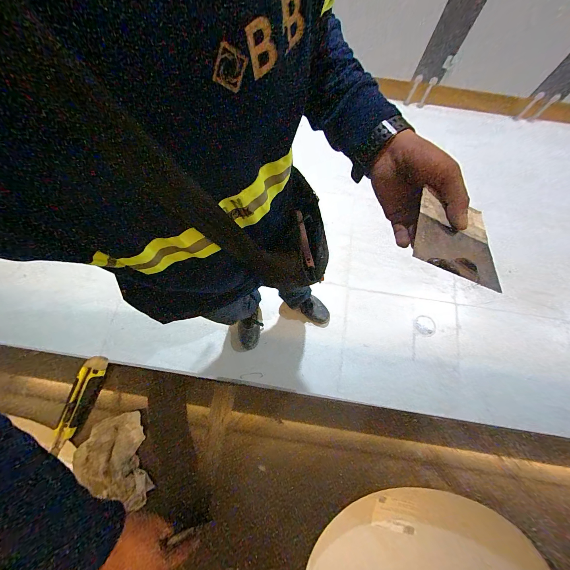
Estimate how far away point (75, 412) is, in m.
0.454
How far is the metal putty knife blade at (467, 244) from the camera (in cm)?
25.9
